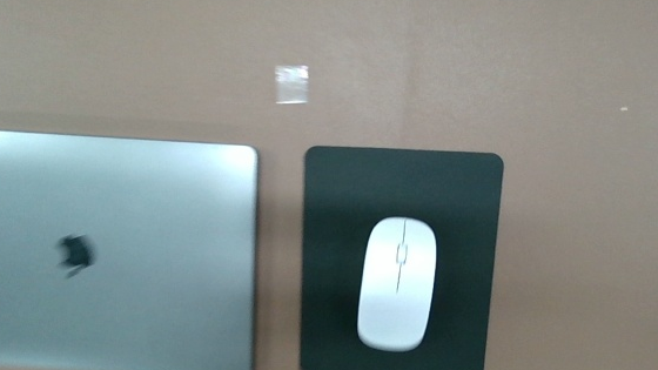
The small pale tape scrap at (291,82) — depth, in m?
0.367 m.
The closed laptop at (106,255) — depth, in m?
0.389 m.
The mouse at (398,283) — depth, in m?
0.377 m.
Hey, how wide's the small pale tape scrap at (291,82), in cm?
2.6 cm.
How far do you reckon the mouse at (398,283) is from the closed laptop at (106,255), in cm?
25.0 cm.
